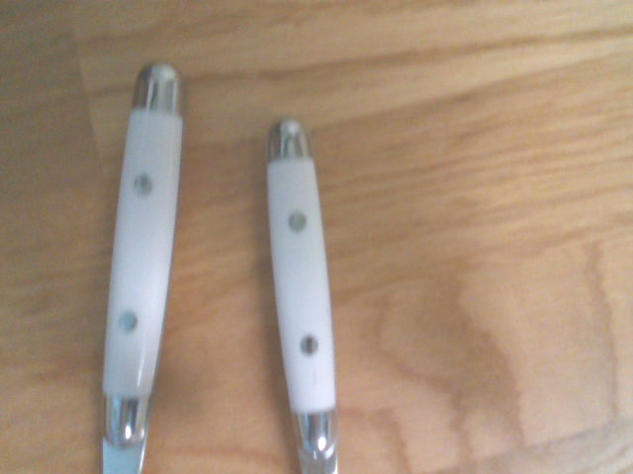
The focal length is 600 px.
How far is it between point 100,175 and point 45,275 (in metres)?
0.036

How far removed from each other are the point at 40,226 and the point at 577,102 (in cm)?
17.5

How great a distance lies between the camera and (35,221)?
0.622 feet

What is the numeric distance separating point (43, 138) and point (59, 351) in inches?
2.64

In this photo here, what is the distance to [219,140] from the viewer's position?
19.1 cm

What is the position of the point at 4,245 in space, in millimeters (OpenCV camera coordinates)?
(-98, 4, 189)

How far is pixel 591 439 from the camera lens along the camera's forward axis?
0.637ft

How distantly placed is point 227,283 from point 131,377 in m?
0.040

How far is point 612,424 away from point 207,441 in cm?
13.0

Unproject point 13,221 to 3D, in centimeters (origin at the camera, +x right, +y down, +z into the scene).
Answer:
(-9.5, -0.3, 19.0)

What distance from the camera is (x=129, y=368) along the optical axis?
175 mm

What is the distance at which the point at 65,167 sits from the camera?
0.190m

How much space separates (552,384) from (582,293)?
31 mm

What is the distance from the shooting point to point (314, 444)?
7.04 inches

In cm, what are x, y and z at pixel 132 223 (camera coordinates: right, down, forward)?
(-5.4, -0.2, 17.4)

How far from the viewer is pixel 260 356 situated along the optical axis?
19.1 cm

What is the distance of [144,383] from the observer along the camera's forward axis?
6.98 inches

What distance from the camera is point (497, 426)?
193mm
